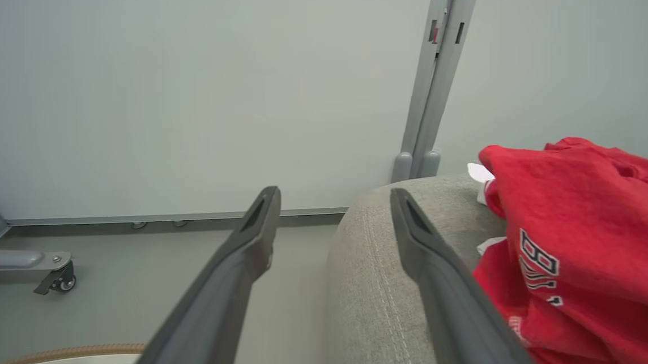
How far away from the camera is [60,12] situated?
40.1 centimetres

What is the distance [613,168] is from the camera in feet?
0.453

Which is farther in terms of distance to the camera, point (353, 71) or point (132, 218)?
point (132, 218)

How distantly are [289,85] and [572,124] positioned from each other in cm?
63.6

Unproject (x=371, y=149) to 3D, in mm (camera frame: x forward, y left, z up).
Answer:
(607, -105, 72)

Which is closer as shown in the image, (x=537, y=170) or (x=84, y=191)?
(x=537, y=170)

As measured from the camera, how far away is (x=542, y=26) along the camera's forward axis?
0.479 m

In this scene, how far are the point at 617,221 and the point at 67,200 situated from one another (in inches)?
34.16

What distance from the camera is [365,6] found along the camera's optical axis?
444 millimetres

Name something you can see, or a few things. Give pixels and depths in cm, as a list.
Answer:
- clothing (585, 252): 13.0 cm
- seat (376, 286): 25.4 cm
- grey upright post (433, 82): 53.7 cm

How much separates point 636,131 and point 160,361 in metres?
0.983

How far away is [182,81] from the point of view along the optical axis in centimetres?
48.7

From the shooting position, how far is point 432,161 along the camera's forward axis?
0.627 m

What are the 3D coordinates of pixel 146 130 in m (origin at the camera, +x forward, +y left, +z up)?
(0.533, 0.345, 0.100)

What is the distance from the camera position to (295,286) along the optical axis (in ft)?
1.971

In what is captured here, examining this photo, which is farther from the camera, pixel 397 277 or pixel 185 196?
pixel 185 196

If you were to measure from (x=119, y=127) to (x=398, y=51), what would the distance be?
54.5 centimetres

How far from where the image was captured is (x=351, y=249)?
31.0 centimetres
